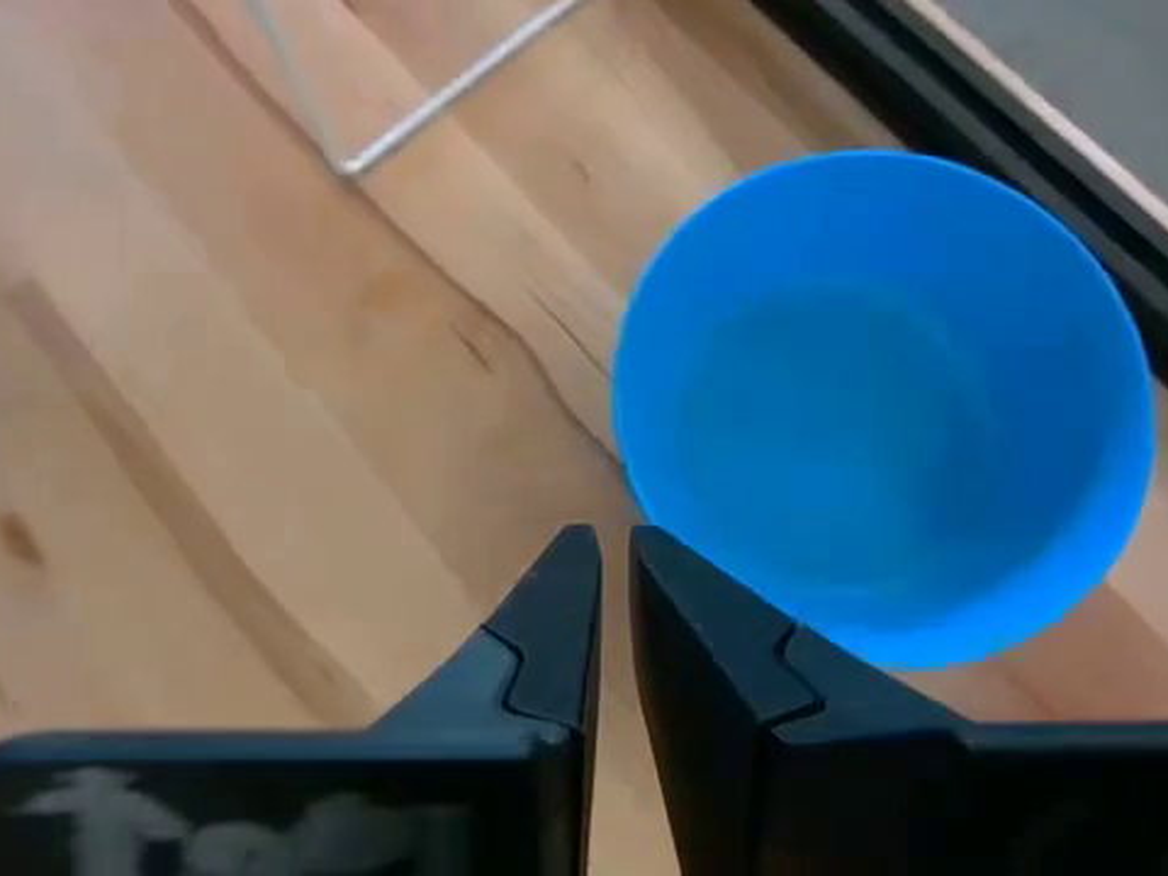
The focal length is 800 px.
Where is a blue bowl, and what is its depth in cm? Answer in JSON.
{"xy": [889, 434], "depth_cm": 22.1}
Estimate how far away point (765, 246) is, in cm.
20.7
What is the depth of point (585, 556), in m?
0.095
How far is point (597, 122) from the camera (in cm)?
24.7
